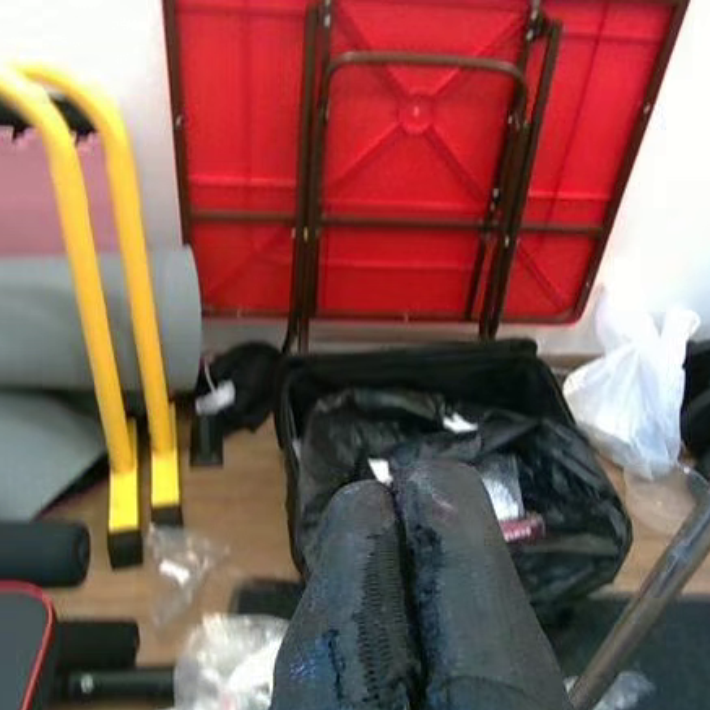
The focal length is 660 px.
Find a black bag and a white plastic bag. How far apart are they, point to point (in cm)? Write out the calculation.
Black bag: pixel (348, 410), depth ≈ 108.3 cm
White plastic bag: pixel (623, 397), depth ≈ 135.4 cm
Gap across the image ≈ 55.9 cm
Depth gap = 135.4 - 108.3 = 27.1 cm
Distance = sqrt(gap across the image^2 + depth gap^2) = sqrt(55.9^2 + 27.1^2) = 62.1 cm
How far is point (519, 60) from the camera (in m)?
1.103
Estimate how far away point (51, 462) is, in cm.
108.7
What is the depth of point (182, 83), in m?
1.072
